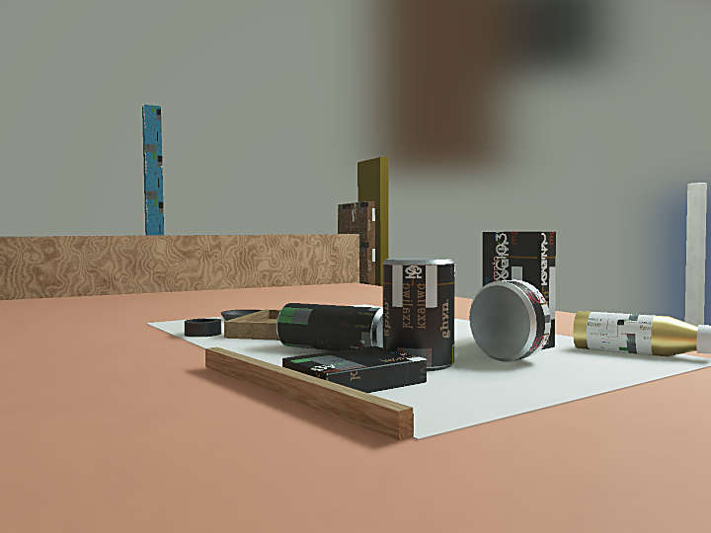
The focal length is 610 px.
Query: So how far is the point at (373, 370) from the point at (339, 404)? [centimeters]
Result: 7.8
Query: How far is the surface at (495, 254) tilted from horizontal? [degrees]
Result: 90
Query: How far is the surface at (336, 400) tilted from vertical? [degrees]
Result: 0
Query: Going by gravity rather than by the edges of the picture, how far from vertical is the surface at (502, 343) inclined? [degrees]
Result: 0
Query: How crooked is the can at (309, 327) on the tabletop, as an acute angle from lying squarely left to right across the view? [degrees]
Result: 29
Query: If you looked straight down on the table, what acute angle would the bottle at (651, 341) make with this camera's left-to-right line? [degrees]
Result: 34
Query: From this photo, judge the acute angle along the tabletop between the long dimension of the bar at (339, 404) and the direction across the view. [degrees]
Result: 51
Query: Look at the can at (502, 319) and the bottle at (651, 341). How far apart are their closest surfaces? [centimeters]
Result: 7.7
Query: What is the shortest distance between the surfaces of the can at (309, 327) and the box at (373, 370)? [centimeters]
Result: 4.0
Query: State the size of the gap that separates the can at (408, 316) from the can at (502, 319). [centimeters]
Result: 3.4
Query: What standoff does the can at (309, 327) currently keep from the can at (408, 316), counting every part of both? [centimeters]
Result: 1.5
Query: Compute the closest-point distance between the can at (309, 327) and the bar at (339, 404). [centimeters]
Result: 9.9
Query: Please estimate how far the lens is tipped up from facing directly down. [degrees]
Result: 87
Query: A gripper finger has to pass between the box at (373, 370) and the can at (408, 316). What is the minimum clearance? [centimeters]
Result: 0.7
